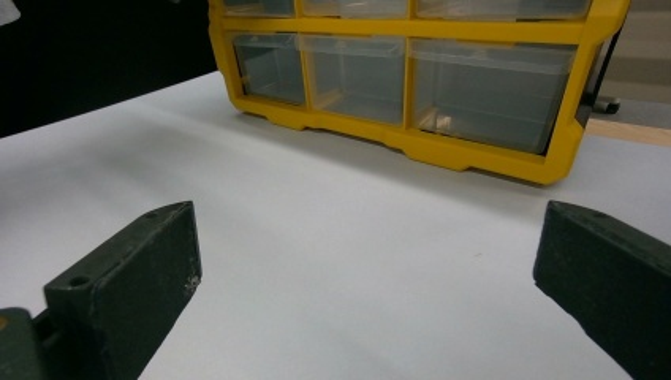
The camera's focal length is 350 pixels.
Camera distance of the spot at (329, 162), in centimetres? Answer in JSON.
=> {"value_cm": 33.4}
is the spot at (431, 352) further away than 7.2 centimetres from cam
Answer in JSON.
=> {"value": true}
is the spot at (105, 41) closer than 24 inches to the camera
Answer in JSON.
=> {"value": false}
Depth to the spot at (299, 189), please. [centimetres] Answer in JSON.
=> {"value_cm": 30.0}
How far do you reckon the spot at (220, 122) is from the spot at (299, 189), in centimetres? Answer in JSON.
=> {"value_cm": 21.1}
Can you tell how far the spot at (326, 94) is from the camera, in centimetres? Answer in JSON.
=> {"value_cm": 36.9}
